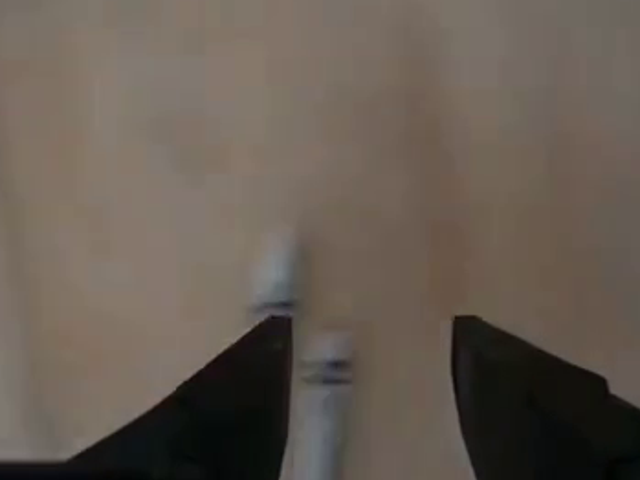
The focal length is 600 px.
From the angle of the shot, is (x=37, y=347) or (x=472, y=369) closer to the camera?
(x=472, y=369)

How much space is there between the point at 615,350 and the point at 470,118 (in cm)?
6.4

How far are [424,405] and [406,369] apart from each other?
10 mm

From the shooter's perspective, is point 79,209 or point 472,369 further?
point 79,209

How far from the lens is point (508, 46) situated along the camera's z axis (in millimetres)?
137

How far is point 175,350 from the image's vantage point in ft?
0.55

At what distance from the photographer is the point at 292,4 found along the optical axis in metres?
0.15

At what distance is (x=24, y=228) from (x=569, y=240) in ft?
0.49

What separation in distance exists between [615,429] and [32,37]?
17.4 cm

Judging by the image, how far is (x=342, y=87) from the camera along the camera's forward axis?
147 millimetres

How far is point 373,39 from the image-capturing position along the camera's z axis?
14.4 centimetres

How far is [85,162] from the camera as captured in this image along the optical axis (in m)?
0.17

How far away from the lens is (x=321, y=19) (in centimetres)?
14.7

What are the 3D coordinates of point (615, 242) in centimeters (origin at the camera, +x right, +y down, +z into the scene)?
(6.8, 0.1, 13.5)

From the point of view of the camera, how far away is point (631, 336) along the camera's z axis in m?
0.14

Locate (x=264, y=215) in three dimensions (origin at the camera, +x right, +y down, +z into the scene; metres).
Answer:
(-0.014, -0.006, 0.156)

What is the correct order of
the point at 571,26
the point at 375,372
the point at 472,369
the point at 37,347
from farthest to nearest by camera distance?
the point at 37,347, the point at 375,372, the point at 571,26, the point at 472,369
